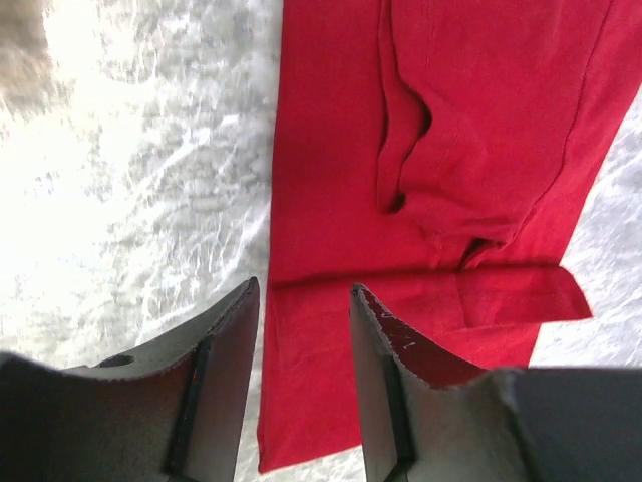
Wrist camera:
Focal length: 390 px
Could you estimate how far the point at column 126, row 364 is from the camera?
7.1 cm
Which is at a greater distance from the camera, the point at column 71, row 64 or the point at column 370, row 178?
The point at column 370, row 178
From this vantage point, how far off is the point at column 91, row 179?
17.7 cm
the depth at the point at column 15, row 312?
18.8 cm
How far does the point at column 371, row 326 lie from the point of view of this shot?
9.9 cm
